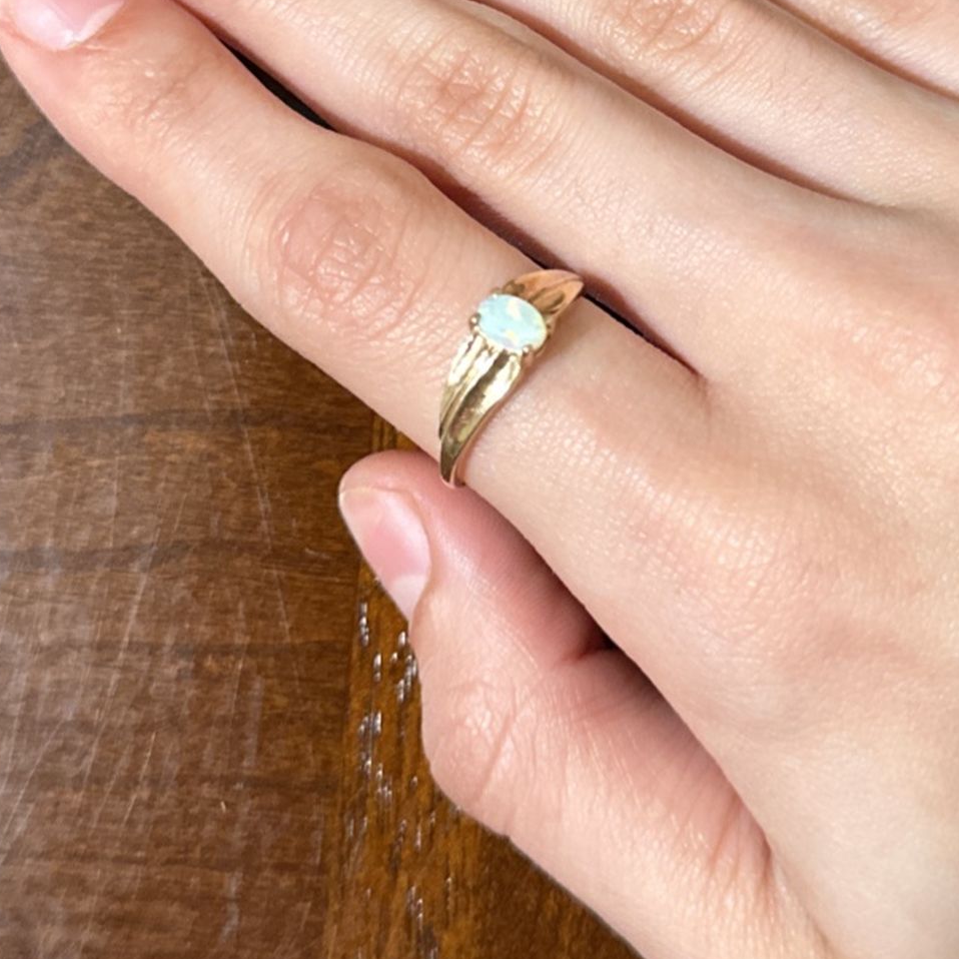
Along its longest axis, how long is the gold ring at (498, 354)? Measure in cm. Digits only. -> 1.9
